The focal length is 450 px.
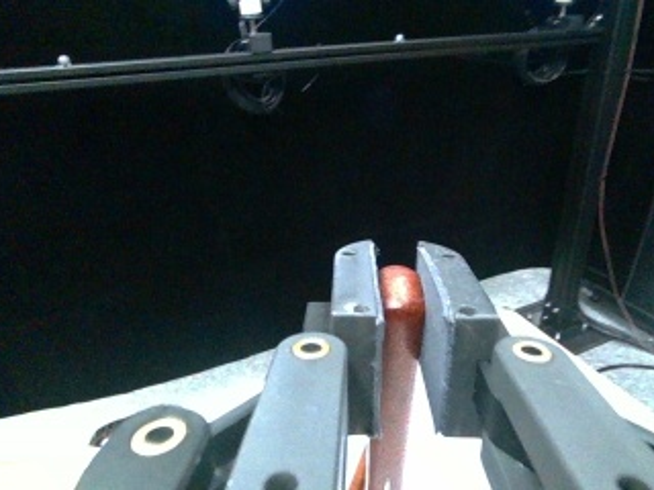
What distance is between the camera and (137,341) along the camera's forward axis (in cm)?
111.5

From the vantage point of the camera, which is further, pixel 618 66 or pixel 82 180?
pixel 618 66

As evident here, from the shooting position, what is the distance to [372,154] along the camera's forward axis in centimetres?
113.7

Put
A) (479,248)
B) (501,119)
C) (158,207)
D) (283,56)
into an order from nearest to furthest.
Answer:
(283,56) < (158,207) < (501,119) < (479,248)

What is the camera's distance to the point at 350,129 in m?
1.083

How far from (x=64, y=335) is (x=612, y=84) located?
156.0 cm

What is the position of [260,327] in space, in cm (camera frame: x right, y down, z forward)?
(-18.0, 22.7, 123.2)

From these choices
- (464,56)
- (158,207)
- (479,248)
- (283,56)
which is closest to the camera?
(283,56)

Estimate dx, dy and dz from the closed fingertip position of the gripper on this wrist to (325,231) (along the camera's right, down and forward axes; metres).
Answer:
(-0.015, -0.042, 1.072)

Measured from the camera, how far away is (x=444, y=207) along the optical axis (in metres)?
1.300

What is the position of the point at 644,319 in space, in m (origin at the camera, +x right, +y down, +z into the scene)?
(1.082, 0.254, 1.444)

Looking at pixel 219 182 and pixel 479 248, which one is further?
pixel 479 248

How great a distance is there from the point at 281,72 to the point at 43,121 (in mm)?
459

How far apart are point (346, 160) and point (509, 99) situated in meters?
0.517

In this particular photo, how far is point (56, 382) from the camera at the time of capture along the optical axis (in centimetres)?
108.4

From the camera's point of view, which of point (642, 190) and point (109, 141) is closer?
point (109, 141)

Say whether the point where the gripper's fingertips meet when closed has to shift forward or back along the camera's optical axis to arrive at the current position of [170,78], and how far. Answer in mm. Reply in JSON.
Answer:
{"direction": "forward", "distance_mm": 707}

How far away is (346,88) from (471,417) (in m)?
1.038

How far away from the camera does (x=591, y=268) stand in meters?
1.525

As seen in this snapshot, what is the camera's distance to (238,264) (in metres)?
1.126

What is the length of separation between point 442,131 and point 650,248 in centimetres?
80.5

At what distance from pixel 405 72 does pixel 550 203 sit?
0.743 meters

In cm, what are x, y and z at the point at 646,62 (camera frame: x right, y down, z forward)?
(90.7, -51.9, 120.0)

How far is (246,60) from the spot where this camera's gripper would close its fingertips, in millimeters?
841

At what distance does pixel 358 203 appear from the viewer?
1.184 metres

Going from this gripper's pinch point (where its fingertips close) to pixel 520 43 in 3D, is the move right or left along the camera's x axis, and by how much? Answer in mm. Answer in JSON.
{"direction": "right", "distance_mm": 465}

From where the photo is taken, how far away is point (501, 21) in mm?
1120
